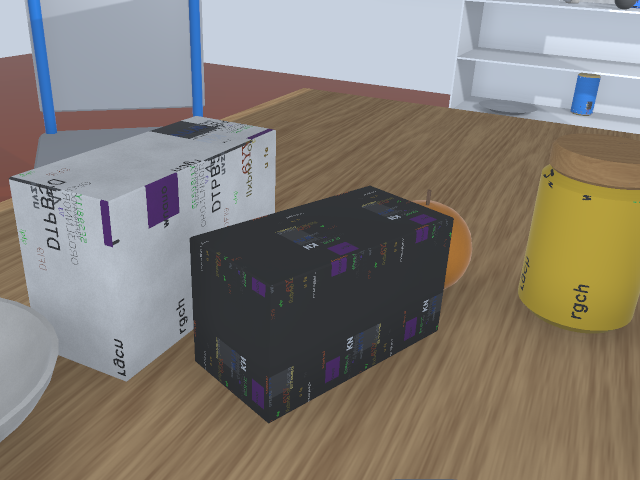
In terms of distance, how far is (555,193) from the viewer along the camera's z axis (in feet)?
1.211

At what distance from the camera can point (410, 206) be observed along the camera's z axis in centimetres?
36.5

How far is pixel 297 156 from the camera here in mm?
694

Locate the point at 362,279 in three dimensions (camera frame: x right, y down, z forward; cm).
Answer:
(2.1, 2.0, 31.5)

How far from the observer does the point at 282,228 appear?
0.328 m

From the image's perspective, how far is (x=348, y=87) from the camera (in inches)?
184.87

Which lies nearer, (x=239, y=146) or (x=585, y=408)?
(x=585, y=408)

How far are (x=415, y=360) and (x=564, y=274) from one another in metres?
0.105

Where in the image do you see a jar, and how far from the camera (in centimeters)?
(585, 235), 36.1 centimeters

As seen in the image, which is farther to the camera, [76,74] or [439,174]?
[76,74]

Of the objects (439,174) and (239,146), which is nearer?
(239,146)

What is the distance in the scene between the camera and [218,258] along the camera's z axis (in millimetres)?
298

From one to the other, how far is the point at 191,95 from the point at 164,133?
139.6 cm

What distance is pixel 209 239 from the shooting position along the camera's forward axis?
0.312 m

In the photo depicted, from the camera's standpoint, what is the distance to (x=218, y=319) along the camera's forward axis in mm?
313

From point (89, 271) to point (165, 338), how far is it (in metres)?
0.063

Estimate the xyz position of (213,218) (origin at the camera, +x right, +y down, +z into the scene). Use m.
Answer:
(-0.062, -0.012, 0.367)

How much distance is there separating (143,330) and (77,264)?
0.159 ft
